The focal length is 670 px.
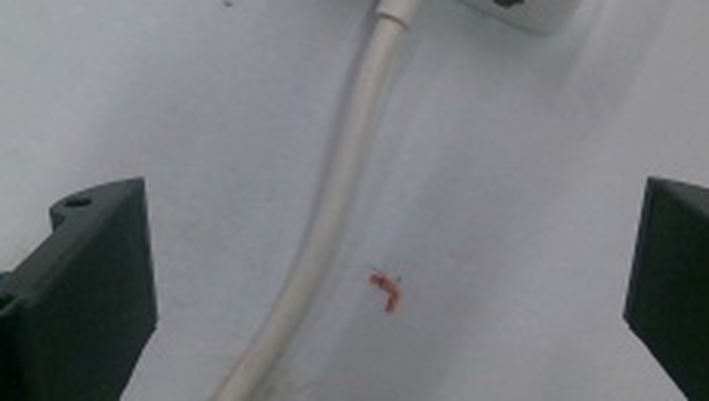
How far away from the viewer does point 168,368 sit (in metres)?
0.186

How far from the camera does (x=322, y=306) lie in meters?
0.186

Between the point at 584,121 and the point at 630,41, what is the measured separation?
2.6cm

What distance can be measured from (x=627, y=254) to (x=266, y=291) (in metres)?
0.100

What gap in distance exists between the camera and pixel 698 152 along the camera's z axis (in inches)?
7.36

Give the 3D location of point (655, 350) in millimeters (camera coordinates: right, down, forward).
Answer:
(49, 25, 110)

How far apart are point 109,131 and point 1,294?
127 mm

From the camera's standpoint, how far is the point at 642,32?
0.190 meters

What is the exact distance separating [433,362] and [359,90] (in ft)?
0.253

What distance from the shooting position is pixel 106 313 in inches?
3.61

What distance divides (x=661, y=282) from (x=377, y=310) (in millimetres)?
91

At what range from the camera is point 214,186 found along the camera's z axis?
190mm

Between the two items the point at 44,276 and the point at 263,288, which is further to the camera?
the point at 263,288

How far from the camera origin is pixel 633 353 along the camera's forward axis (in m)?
0.183

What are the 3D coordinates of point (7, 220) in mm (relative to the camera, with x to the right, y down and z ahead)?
(-101, 6, 191)

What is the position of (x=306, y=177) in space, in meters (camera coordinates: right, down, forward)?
(-0.014, -0.006, 0.189)

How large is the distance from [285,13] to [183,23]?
3.0cm

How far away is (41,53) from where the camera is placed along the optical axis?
194 millimetres

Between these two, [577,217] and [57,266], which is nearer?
[57,266]

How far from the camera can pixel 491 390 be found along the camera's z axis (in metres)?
0.183

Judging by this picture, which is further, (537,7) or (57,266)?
(537,7)
